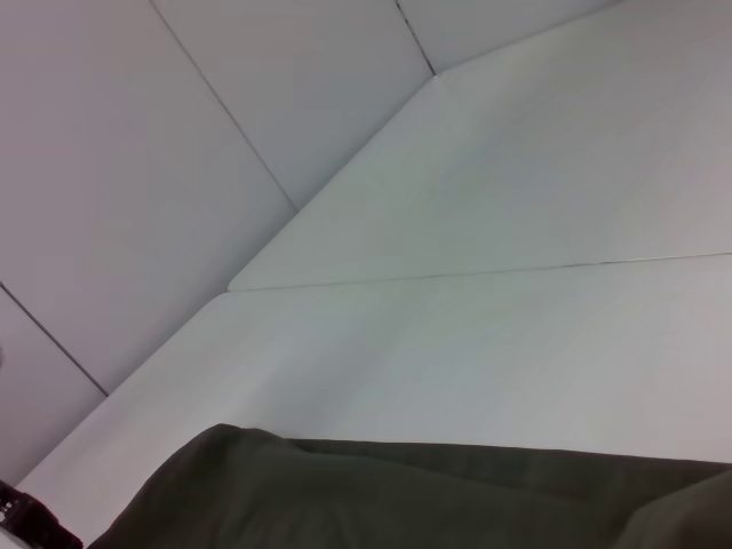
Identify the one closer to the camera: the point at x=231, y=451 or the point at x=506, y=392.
That's the point at x=506, y=392.
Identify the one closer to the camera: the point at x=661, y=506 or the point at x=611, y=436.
That's the point at x=661, y=506.
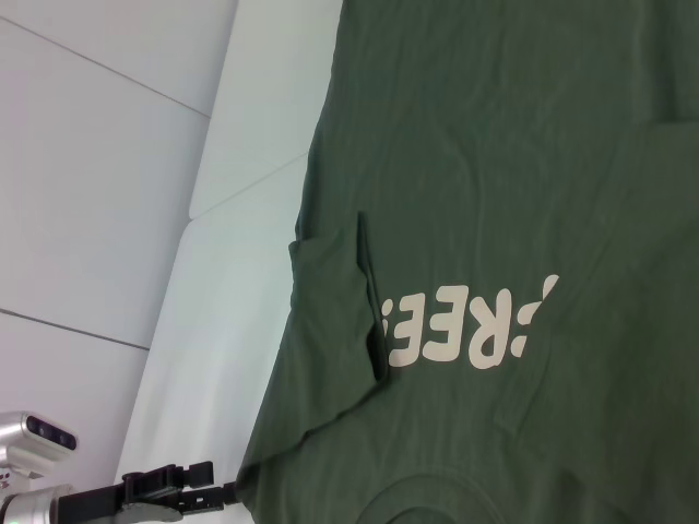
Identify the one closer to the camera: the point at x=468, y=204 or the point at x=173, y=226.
That's the point at x=468, y=204.
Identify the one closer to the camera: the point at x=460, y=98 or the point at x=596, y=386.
That's the point at x=596, y=386.
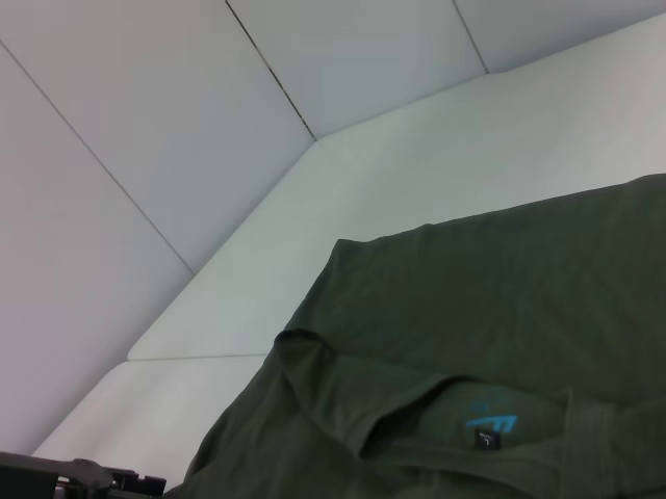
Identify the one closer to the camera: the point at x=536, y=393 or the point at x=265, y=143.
That's the point at x=536, y=393.
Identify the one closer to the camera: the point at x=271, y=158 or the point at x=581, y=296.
That's the point at x=581, y=296.
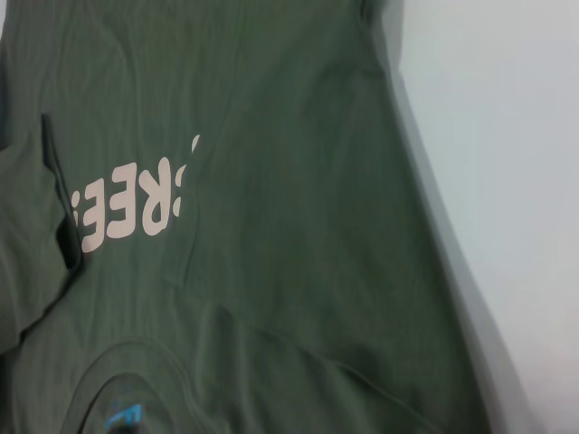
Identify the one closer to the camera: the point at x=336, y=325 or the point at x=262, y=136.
That's the point at x=336, y=325.
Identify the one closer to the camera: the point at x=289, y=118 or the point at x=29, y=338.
That's the point at x=289, y=118.
